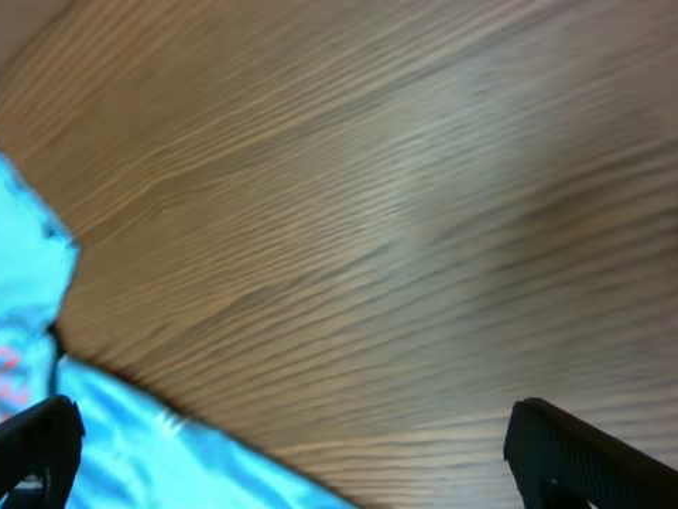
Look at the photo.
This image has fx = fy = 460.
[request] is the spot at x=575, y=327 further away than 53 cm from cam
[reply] no
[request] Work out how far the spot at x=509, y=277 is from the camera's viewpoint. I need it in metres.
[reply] 0.270 m
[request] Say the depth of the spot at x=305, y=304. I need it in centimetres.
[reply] 31.4 cm
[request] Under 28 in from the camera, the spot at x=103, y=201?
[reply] yes
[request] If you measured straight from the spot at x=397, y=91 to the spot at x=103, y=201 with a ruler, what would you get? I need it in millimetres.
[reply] 246 mm
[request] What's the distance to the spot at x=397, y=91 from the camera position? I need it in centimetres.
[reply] 26.8 cm
